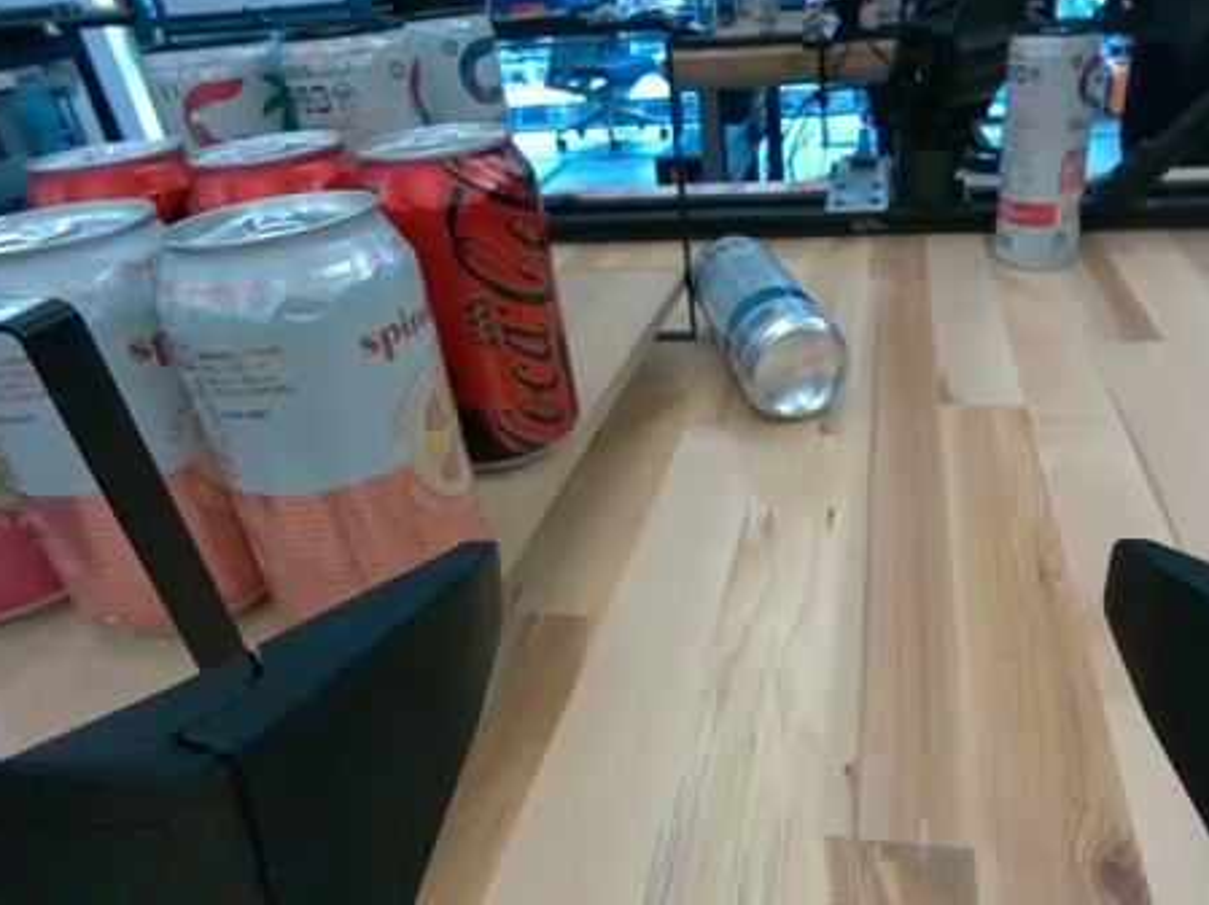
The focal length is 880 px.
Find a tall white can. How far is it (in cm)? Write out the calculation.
Location: (1054, 98)
Endpoints: (1043, 266), (1061, 33)
Size in the image = sqrt((1061 - 1043)^2 + (266 - 33)^2) = 234 px
Physical size ≈ 15.8 cm
Distance = focal length * physical size / size in the image = 880 * 15.8 / 234 = 59.4 cm
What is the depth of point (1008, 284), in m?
0.625
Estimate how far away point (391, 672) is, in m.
0.079
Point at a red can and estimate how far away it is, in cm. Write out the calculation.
Location: (270, 165)
Endpoints: (195, 180), (347, 155)
Size in the image = sqrt((347 - 195)^2 + (180 - 155)^2) = 154 px
Physical size ≈ 5.2 cm
Distance = focal length * physical size / size in the image = 880 * 5.2 / 154 = 29.7 cm
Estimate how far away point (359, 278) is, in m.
0.227
